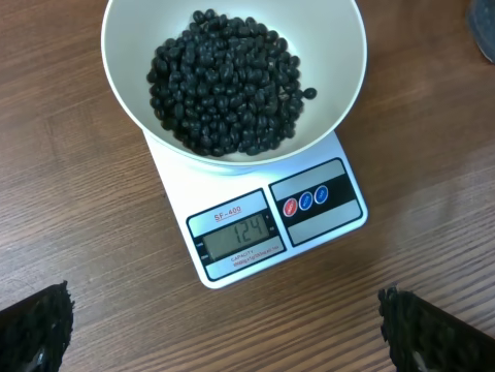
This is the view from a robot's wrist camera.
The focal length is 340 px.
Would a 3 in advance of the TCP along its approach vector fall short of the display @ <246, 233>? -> yes
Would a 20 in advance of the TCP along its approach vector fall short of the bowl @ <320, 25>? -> no
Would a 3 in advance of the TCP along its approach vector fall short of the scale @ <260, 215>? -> yes
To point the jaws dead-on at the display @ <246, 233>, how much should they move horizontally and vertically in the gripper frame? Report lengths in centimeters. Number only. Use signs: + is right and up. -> [0.9, -8.1]
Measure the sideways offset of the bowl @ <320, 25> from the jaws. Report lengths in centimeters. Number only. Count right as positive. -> 6.4
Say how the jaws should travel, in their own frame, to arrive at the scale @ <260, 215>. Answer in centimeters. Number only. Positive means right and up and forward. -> [2.0, -6.9, 16.5]
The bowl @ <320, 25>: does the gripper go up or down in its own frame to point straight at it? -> up
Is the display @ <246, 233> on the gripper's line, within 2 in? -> no
